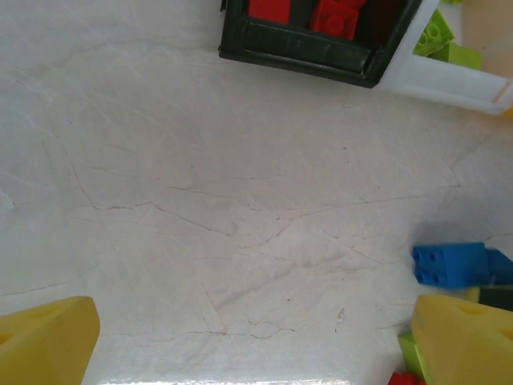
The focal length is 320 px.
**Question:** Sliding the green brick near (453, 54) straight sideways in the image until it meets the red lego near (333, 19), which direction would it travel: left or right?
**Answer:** left

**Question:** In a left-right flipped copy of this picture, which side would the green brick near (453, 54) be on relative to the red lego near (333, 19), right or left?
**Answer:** left

